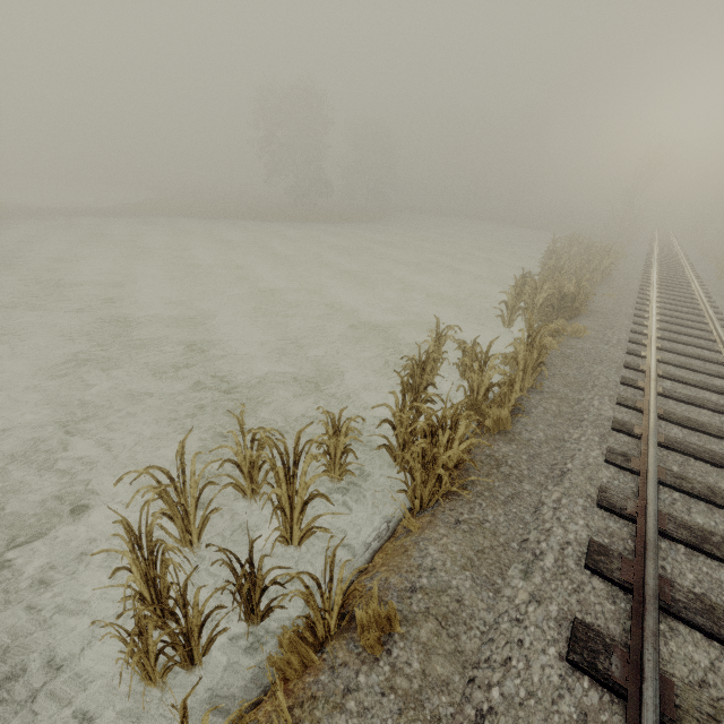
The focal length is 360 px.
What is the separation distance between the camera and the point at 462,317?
43.6ft

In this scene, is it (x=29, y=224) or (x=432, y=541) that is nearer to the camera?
(x=432, y=541)

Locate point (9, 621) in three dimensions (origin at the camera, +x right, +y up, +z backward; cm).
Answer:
(-353, -260, -363)

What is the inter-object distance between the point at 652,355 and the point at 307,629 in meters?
8.87

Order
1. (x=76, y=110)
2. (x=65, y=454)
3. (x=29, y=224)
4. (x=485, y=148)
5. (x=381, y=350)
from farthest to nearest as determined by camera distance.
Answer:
1. (x=76, y=110)
2. (x=485, y=148)
3. (x=29, y=224)
4. (x=381, y=350)
5. (x=65, y=454)

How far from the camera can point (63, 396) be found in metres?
7.07

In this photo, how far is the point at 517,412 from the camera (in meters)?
6.40

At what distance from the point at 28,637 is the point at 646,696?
531cm

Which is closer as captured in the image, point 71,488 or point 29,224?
point 71,488

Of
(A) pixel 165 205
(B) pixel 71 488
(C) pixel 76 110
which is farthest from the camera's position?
(C) pixel 76 110

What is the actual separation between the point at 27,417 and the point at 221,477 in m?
3.95

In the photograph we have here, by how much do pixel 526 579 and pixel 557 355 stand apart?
6.55m

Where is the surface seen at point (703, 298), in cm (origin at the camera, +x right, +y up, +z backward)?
(1286, 241, -1365)

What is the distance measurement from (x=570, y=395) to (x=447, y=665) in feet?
18.3

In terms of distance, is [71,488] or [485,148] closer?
[71,488]

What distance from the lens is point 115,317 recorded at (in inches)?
427

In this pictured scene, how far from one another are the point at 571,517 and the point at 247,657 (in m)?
3.73

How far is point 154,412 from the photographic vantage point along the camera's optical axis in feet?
22.5

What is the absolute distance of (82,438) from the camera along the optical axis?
239 inches

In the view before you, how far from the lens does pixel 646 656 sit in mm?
2707

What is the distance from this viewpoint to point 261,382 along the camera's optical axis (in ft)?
26.6
